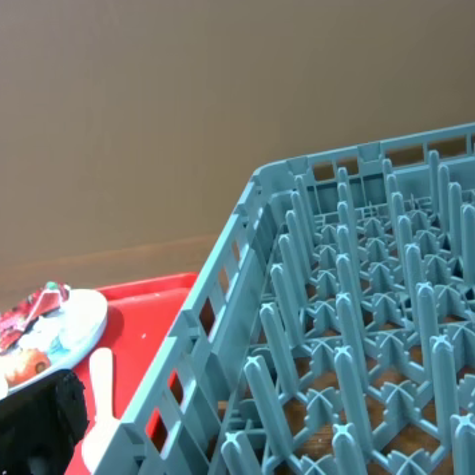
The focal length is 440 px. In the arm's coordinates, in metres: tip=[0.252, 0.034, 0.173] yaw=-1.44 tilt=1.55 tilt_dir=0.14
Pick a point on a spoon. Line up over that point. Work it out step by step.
Spoon: at (98, 388)
Going straight down, the gripper lands: below the picture
Offset right in the picture ≈ -0.224 m
Offset up in the picture ≈ 0.223 m
Picture right, in the arm's axes = (cos(yaw), sin(yaw)) = (cos(-1.44), sin(-1.44)) = (0.130, -0.991)
Picture up, in the arm's axes = (-sin(yaw), cos(yaw)) = (0.991, 0.130)
Move = offset right × picture right + offset up × picture up = -0.224 × (0.130, -0.991) + 0.223 × (0.991, 0.130) = (0.192, 0.251) m
New position = tip + move = (0.252, 0.034) + (0.192, 0.251) = (0.444, 0.285) m
Distance to move = √(0.192² + 0.251²) = 0.316 m
Lined up before the move (within 0.02 m)? 0.316 ≥ 0.02, so no
